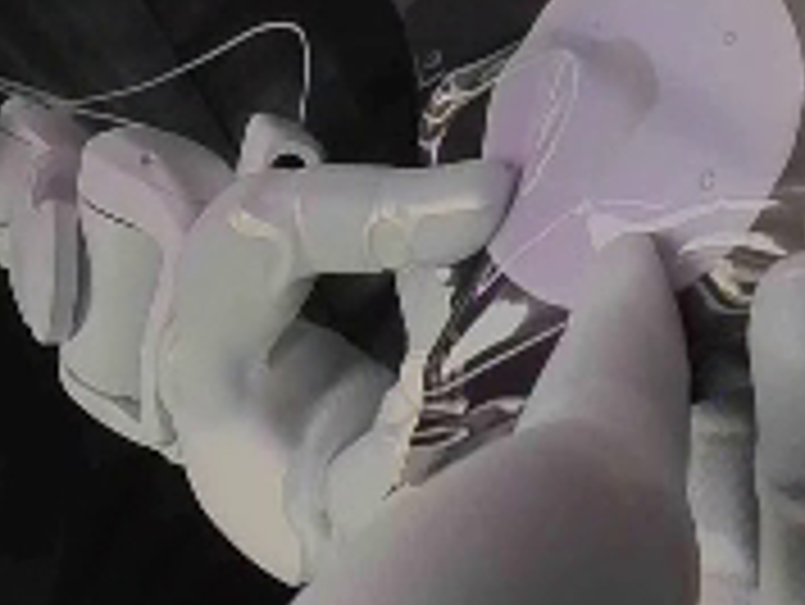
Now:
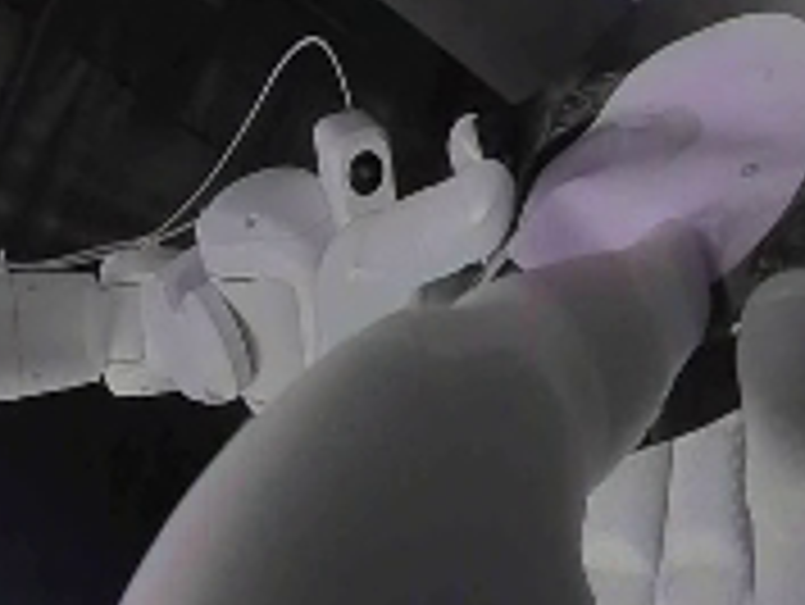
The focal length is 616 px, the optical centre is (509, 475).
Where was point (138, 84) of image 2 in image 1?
out of view
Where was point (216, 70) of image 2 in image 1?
out of view
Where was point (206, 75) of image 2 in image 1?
out of view
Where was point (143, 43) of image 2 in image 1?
out of view
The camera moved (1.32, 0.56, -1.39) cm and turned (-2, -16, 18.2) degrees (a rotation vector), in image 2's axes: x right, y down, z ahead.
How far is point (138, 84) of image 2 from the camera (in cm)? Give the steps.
Match in image 1: out of view, so can't triangulate
Estimated depth ≈ 104.1 cm
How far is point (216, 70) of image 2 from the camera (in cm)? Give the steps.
Match in image 1: out of view, so can't triangulate
Estimated depth ≈ 107.4 cm
